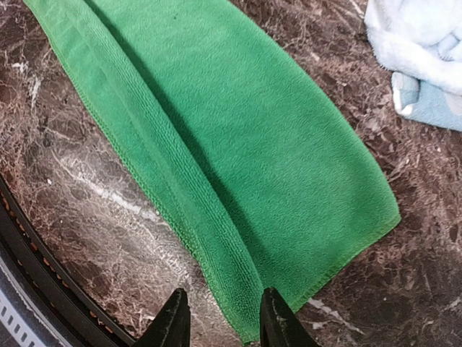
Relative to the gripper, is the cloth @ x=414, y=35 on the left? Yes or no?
no

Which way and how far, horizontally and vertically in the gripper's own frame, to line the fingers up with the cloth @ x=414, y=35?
right by 15.8 cm, up by 13.0 cm

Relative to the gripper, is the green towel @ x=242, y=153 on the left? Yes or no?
no

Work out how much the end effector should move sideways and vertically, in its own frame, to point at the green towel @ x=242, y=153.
right by 1.1 cm, up by 3.1 cm

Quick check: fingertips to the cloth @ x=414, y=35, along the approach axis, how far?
roughly 11.6 cm

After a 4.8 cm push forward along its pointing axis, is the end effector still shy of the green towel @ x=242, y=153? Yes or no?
yes

